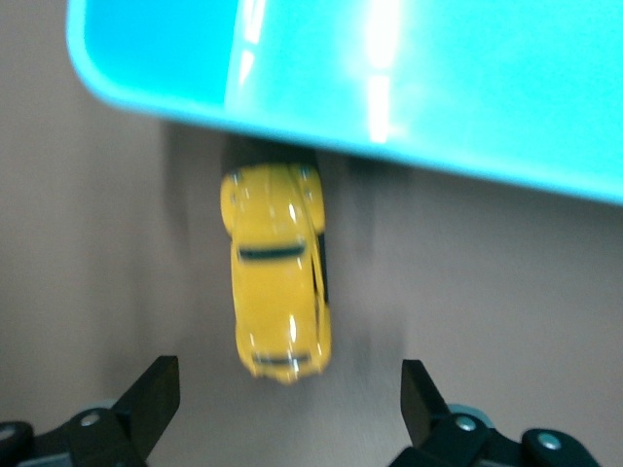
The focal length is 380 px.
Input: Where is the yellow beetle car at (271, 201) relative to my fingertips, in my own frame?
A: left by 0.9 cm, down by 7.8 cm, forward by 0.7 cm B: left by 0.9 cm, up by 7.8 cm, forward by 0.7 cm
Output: B
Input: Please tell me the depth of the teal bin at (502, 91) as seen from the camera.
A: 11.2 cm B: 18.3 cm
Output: B
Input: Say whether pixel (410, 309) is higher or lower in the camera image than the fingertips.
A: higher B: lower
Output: A
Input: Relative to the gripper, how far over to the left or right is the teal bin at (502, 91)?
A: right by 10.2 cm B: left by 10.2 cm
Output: A
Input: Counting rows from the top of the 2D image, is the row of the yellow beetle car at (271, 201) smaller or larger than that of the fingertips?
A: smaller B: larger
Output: A
